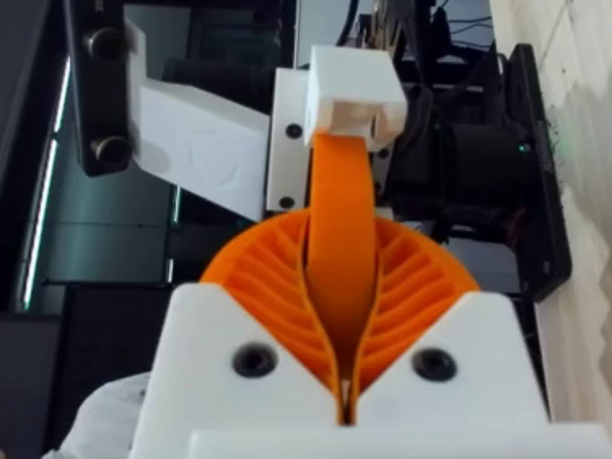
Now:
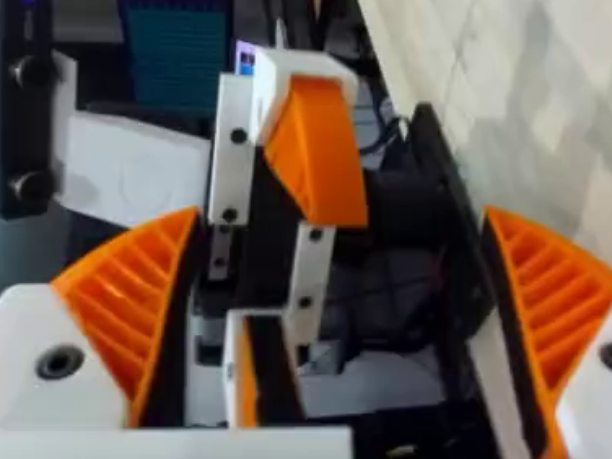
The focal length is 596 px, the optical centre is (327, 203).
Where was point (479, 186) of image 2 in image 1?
[567, 158]
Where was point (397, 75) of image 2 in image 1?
[503, 3]
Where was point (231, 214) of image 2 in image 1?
[288, 201]
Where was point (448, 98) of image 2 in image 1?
[550, 45]
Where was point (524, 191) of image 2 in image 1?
[611, 181]
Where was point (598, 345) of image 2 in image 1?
on the gripper
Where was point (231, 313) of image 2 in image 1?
hidden
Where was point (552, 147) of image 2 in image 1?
out of view
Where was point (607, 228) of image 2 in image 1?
out of view
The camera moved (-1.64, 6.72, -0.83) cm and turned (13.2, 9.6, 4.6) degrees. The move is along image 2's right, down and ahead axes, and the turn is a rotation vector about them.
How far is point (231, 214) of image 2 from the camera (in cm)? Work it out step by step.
Match in image 1: (288, 201)
Lens distortion: small
Without the rotation = (288, 201) rotated by (-13.2, -9.6, -4.6) degrees = (188, 350)
Disparity in y = 350 - 214 = 136 px
Pixels from centre = 350 - 203 = 147 px
Depth = (focal length * move down - pixels from centre * move ahead) / disparity = (596 * 6.72 - 147 * (-0.83)) / 136 = (4005.12 - (-122.01)) / 136 = 4127.13 / 136 = 30.3 cm
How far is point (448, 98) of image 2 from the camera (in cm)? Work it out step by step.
Match in image 1: (550, 45)
Lens distortion: small
Without the rotation = (550, 45) rotated by (-13.2, -9.6, -4.6) degrees = (429, 178)
Disparity in y = 178 - 98 = 80 px
Pixels from centre = 178 - 203 = -25 px
Depth = (focal length * move down - pixels from centre * move ahead) / disparity = (596 * 6.72 - (-25) * (-0.83)) / 80 = (4005.12 - 20.75) / 80 = 3984.37 / 80 = 49.8 cm
